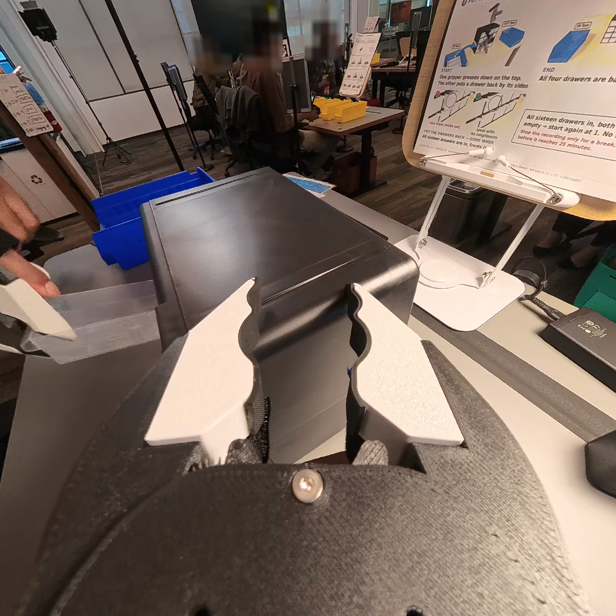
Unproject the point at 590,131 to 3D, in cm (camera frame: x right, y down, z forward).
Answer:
(29.2, -18.2, 26.6)

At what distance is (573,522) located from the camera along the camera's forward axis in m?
0.229

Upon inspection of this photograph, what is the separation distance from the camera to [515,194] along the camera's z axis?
323mm

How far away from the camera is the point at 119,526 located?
45 millimetres

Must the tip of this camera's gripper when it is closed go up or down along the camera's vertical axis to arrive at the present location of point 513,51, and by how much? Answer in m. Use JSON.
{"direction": "up", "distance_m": 0.281}

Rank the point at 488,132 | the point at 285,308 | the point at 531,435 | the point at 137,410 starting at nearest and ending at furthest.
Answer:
the point at 137,410 < the point at 285,308 < the point at 531,435 < the point at 488,132

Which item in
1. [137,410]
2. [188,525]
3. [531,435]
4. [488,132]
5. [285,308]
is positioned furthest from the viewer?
[488,132]

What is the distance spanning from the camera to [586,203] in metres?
0.288

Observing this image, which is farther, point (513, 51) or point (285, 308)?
point (513, 51)

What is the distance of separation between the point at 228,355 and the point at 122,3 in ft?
25.954

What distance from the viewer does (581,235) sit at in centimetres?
160.4

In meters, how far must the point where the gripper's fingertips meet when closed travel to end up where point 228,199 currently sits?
0.169

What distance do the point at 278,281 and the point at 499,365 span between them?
0.330m

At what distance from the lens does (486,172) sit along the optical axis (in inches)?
13.76

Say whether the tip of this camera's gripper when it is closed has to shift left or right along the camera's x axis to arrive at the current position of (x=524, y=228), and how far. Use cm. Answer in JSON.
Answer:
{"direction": "right", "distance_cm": 30.1}

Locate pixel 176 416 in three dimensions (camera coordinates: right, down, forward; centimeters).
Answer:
(-3.4, 2.8, 6.6)

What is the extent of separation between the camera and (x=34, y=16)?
3341mm

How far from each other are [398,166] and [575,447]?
11.229ft

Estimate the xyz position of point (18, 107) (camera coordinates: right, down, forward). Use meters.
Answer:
(-1.926, -1.334, 1.717)

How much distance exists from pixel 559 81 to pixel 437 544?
1.441 ft

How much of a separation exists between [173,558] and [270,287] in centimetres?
13.2

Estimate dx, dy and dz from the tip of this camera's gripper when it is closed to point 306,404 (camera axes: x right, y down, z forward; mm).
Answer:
(0, 88, 42)

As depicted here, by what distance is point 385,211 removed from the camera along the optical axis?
236.9 centimetres

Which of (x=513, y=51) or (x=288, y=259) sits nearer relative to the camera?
(x=288, y=259)

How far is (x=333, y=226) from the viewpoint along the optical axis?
0.206 meters

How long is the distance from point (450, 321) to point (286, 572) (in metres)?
0.410
